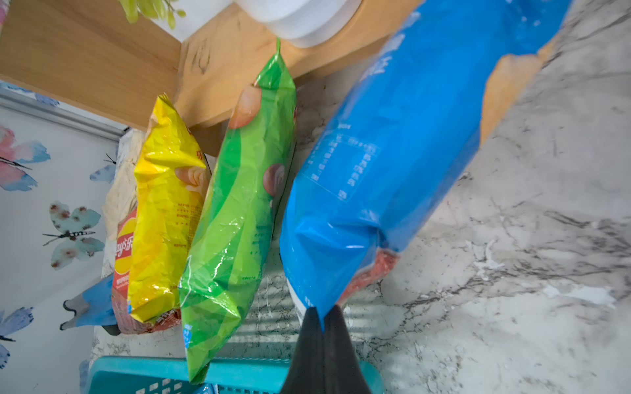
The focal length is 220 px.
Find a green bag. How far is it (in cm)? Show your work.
Location: (220, 281)
Endpoints: (204, 202), (273, 223)
Size in the image = sqrt((273 - 204)**2 + (223 - 202)**2) = 72 px
Physical size ~ 5.4 cm
Distance from the camera = focal length * physical size / size in the image = 220 * 5.4 / 72 = 16.5 cm
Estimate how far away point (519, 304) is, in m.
0.16
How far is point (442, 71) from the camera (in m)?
0.09
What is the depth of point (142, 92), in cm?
28.5
